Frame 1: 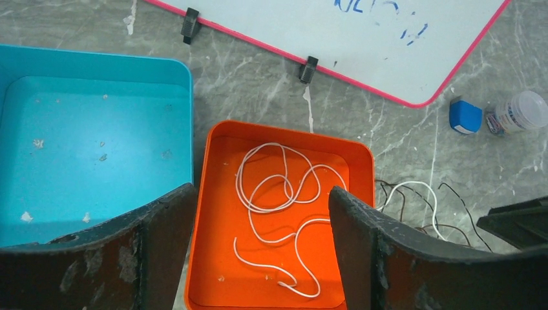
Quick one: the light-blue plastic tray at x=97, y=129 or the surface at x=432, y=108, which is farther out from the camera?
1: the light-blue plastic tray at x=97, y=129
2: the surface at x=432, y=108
2
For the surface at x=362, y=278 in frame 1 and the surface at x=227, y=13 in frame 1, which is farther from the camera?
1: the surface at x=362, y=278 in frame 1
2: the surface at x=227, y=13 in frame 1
2
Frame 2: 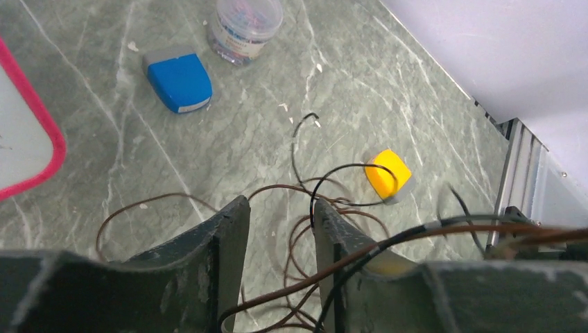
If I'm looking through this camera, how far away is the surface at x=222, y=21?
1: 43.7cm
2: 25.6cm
2
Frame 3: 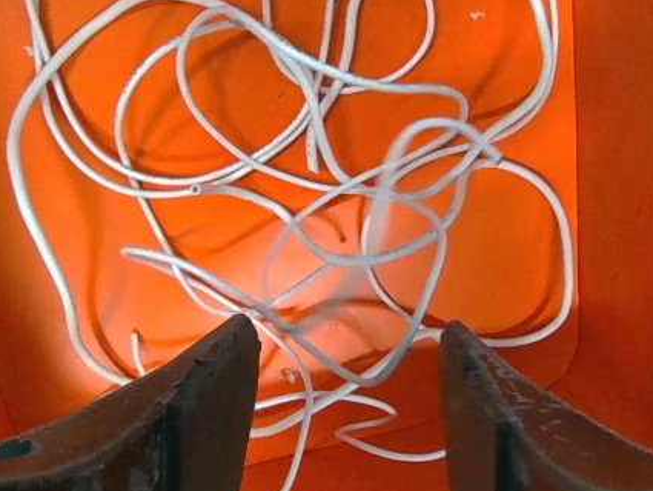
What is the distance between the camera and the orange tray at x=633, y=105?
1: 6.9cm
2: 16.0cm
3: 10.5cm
2
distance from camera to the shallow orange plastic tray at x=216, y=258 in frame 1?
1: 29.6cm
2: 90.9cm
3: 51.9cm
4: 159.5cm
1
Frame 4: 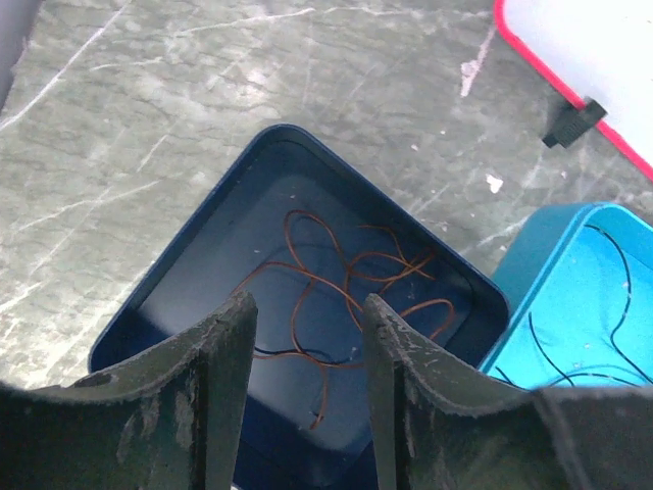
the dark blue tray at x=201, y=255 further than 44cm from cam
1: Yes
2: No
2
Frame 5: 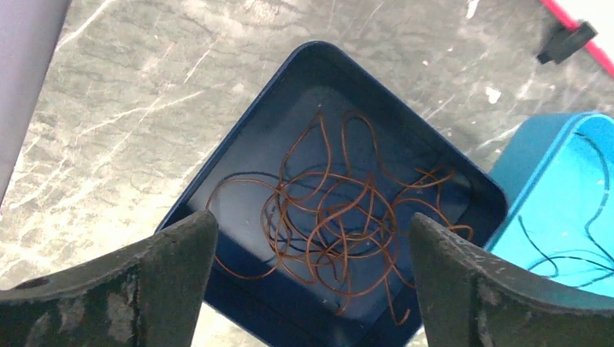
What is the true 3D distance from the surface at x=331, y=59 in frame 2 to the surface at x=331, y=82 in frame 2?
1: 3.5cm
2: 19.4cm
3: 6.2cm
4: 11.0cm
1
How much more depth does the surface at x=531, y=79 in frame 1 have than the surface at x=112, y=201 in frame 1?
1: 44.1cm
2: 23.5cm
2
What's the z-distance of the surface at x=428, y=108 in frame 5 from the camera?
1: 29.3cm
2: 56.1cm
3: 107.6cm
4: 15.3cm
1
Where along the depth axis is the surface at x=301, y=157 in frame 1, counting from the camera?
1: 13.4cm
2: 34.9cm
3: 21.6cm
2
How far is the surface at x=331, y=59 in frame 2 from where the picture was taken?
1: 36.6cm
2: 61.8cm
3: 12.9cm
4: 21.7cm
1
